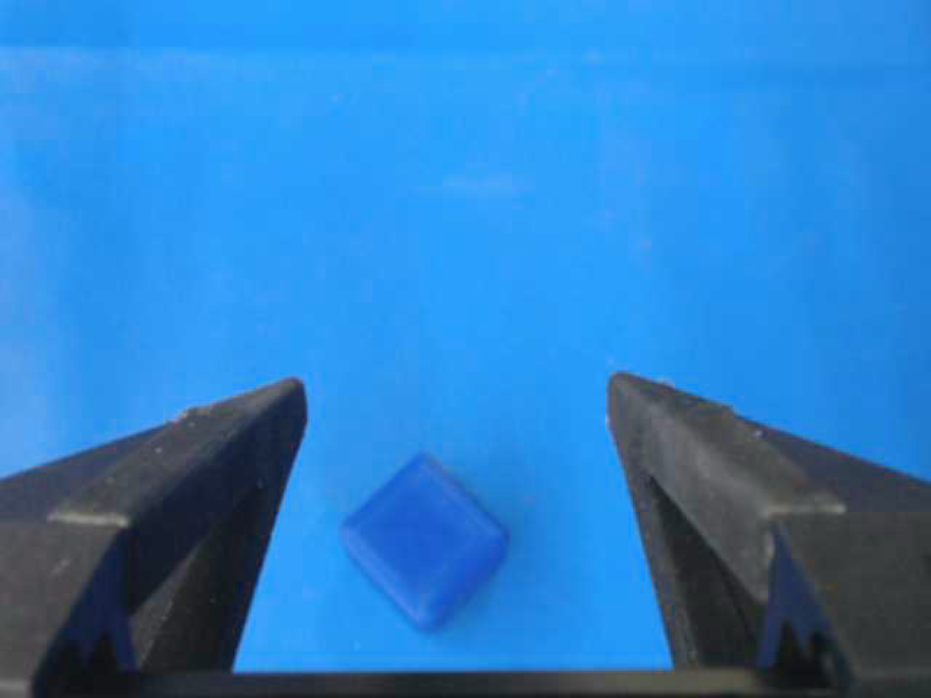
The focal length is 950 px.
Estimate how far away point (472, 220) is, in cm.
36.5
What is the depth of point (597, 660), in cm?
30.8
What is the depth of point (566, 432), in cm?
33.5
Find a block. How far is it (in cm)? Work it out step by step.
Location: (425, 557)
Edge pixels: (377, 491), (474, 593)
Apparent size = √((474 - 377)² + (593 - 491)²) = 141 px
Real size ≈ 4.2 cm
Depth = focal length × real size / apparent size = 950 × 4.2 / 141 = 28.3 cm
